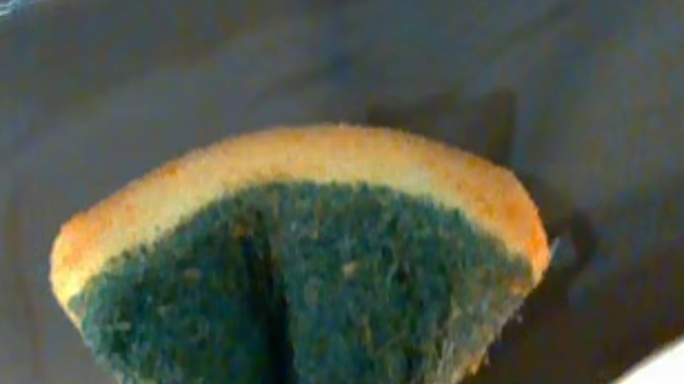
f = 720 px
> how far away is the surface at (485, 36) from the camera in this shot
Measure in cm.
11.9 cm
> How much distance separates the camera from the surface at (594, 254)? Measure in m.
0.119 m
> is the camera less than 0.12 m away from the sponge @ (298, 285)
yes
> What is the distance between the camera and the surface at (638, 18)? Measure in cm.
11.7 cm
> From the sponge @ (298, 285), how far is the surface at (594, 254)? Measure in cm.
6.1 cm
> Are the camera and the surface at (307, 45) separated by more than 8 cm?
yes
